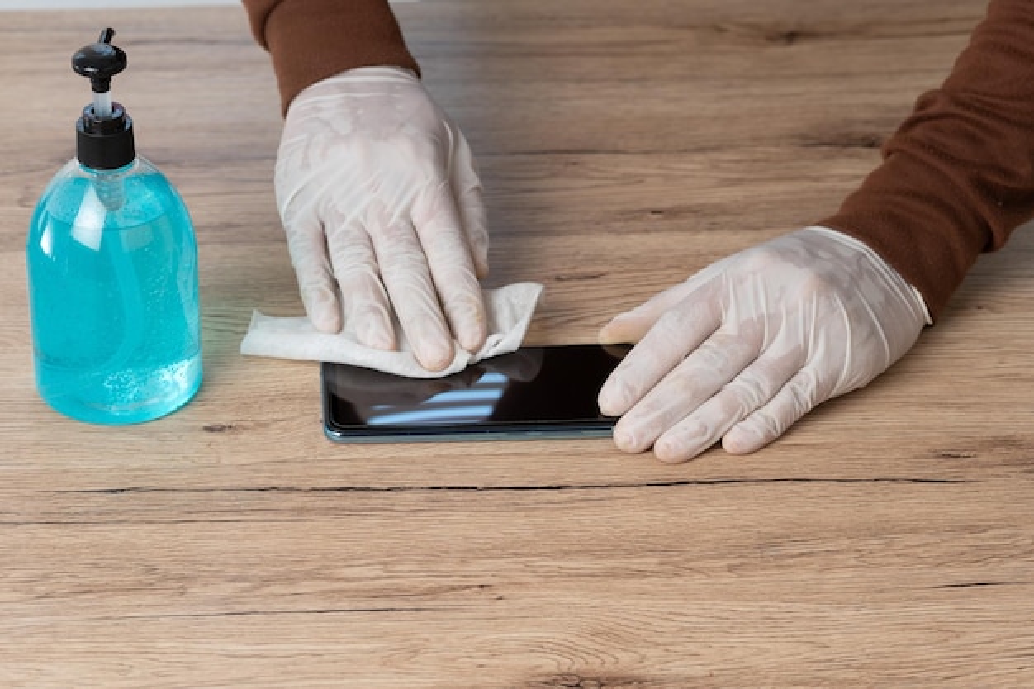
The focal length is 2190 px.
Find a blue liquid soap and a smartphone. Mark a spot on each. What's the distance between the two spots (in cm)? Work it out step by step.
Blue liquid soap: pixel (113, 283), depth: about 105.8 cm
Smartphone: pixel (473, 399), depth: about 112.5 cm
Offset across the image: about 18.2 cm
Depth offset = 112.5 - 105.8 = 6.7 cm
Distance = sqrt(offset across the image^2 + depth offset^2) = sqrt(18.2^2 + 6.7^2) = 19.4 cm
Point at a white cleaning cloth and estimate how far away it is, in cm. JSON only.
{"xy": [403, 359], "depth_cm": 114.1}
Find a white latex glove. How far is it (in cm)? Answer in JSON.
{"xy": [755, 344], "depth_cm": 115.7}
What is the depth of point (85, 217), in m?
1.04
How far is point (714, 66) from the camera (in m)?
1.48
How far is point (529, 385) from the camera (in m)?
1.14
